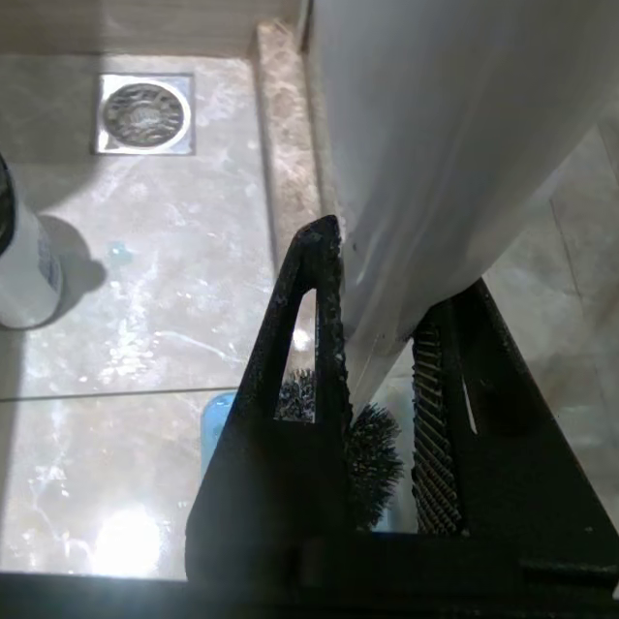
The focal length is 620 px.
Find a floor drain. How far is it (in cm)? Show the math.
Position in the image: (143, 108)
Endpoints: (98, 114), (190, 114)
Apparent size = 190 − 98 = 92 px
Real size ≈ 9.2 cm
Distance from the camera = focal length × real size / apparent size = 620 × 9.2 / 92 = 62.0 cm
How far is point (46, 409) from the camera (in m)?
0.51
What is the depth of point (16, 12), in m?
0.58
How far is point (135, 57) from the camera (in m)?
0.65
